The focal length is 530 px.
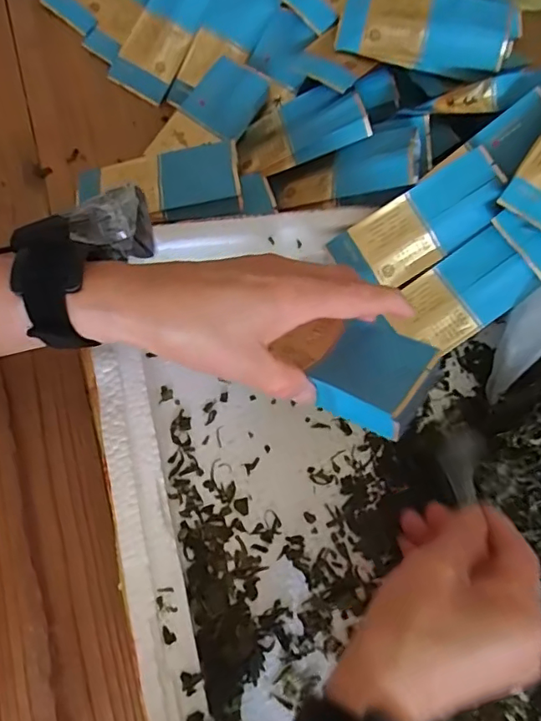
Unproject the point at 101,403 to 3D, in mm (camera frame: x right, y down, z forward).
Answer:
(-101, 25, 314)

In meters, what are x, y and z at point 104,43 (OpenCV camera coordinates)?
(-0.152, -0.290, 0.480)

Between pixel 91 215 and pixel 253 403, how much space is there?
0.512 ft

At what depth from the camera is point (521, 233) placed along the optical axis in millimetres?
367

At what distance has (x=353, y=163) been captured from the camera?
415mm

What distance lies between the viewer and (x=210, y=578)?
0.306 m

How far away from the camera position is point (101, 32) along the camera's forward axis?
485 mm

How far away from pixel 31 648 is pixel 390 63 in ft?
1.572

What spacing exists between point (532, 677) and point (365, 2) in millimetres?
461

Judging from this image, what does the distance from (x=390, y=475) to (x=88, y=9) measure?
49.4 cm

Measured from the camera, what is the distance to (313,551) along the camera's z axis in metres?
0.328

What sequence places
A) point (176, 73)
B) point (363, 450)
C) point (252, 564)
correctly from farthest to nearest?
1. point (176, 73)
2. point (363, 450)
3. point (252, 564)

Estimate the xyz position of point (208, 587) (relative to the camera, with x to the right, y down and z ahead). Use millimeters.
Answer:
(-35, 130, 303)

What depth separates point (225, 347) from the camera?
0.881 feet

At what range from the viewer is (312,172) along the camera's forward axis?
42.9 cm

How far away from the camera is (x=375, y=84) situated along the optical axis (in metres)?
0.448

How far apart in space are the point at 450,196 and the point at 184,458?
10.17 inches

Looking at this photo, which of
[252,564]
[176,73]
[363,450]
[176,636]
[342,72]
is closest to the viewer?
[176,636]

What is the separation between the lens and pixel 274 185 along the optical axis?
435 mm

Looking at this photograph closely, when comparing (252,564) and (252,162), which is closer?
(252,564)

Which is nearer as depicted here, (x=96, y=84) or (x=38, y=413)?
(x=38, y=413)

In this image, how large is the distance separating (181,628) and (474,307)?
27.8 centimetres
